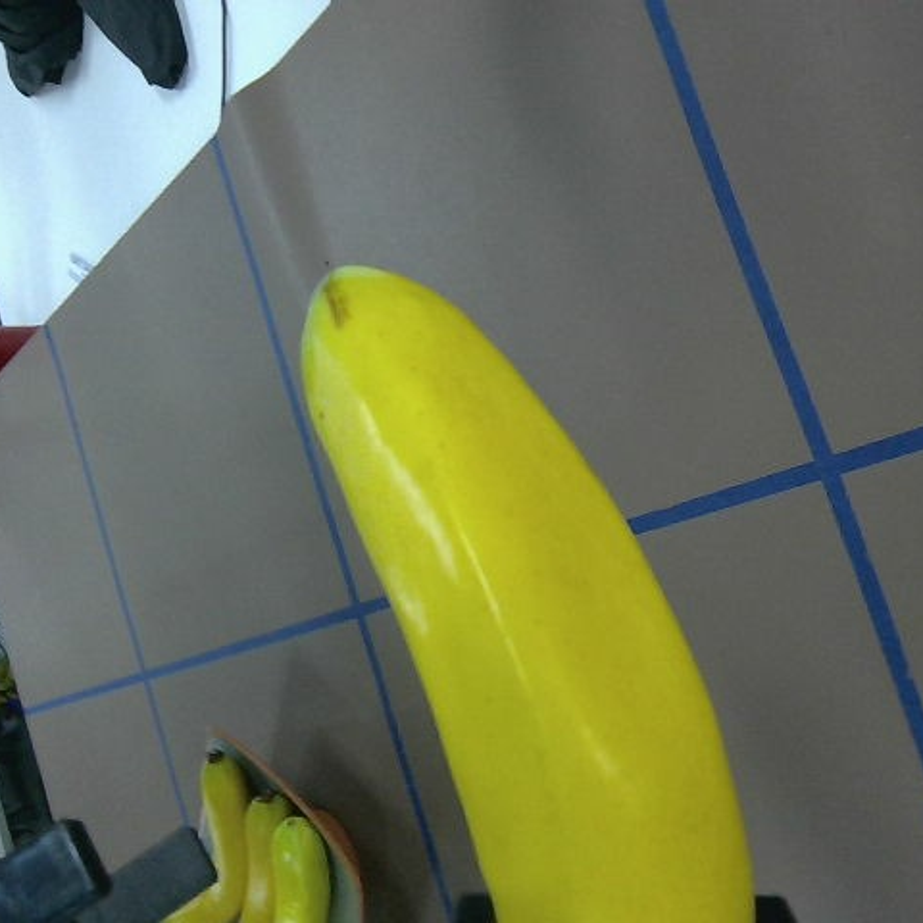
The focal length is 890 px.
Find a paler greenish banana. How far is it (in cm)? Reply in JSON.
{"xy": [299, 850], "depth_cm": 67.2}
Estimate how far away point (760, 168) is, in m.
0.43
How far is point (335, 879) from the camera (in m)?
0.69
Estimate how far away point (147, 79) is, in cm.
93.8
